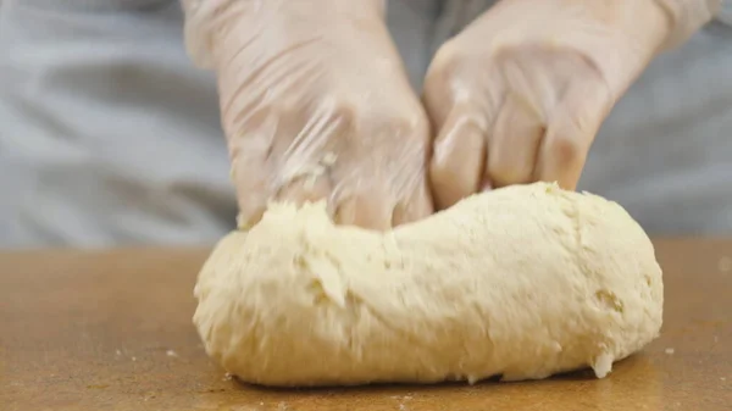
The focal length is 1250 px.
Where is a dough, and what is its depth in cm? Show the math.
Position in the image: (432, 293)
Opposite edges: (194, 315), (659, 278)
Size in pixels = sqrt((659 - 194)^2 + (315 - 278)^2) = 466 px
Actual size: about 21.5 cm
Distance = focal length * actual size / size in pixels = 1250 * 21.5 / 466 = 57.7 cm
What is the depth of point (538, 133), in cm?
63.2
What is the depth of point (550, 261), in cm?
57.9
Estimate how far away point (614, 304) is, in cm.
58.4
